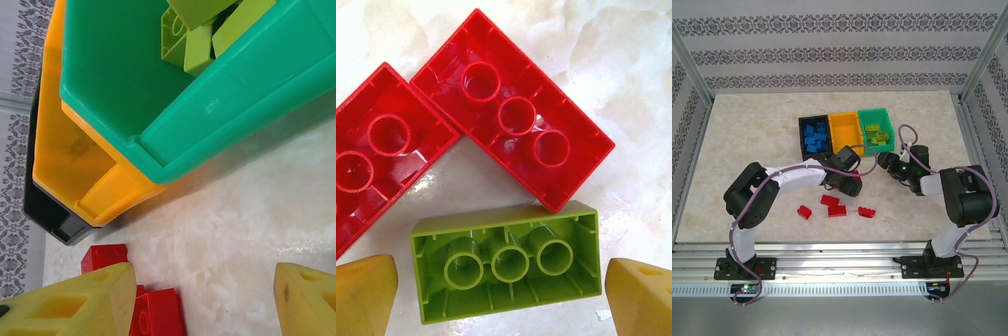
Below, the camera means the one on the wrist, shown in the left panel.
The sideways correction needed to align the end effector with the green bin seen at (260,77) is 1.7 centimeters right.
The gripper's vertical error to the green bin seen at (260,77), expressed in its own frame, is 6.1 centimeters up.
The remaining forward travel before the fingers are even with the green bin seen at (260,77) is 2.2 centimeters.
